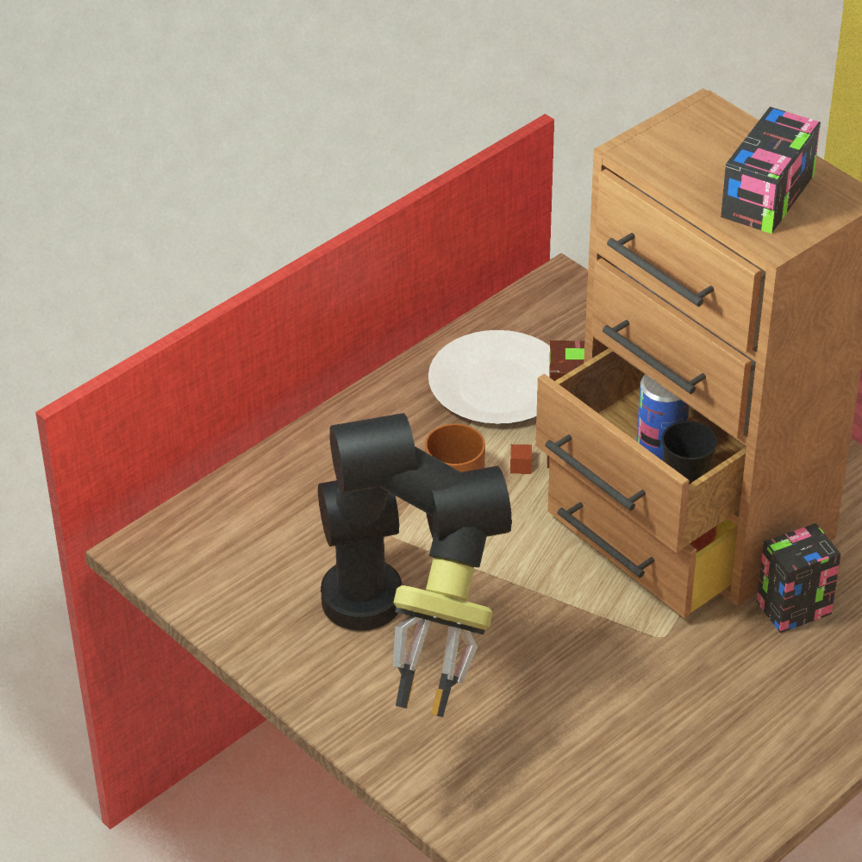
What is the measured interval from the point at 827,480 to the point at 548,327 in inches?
23.90

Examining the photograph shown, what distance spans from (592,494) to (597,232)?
38.1cm

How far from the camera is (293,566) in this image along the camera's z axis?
3.365 metres

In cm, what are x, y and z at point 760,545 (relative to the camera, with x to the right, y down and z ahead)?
(43.8, 15.2, 325.3)

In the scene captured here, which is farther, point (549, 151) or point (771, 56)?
point (771, 56)

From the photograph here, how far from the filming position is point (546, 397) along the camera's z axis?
322.3 cm

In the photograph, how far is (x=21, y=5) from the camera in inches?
217.84

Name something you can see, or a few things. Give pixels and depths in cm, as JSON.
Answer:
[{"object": "plate", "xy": [490, 376], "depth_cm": 363.7}]

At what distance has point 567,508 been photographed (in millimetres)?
3367

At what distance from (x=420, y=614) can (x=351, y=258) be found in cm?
75.3

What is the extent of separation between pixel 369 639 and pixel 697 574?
0.445 metres

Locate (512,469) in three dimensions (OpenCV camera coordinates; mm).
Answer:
(116, 55, 3487)

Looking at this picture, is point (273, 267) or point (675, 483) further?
point (273, 267)

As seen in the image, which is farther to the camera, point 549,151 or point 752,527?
point 549,151

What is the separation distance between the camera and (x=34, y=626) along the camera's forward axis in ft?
13.662

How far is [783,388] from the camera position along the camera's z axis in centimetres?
306.4

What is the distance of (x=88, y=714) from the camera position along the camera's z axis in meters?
3.668

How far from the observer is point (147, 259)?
4.873 m
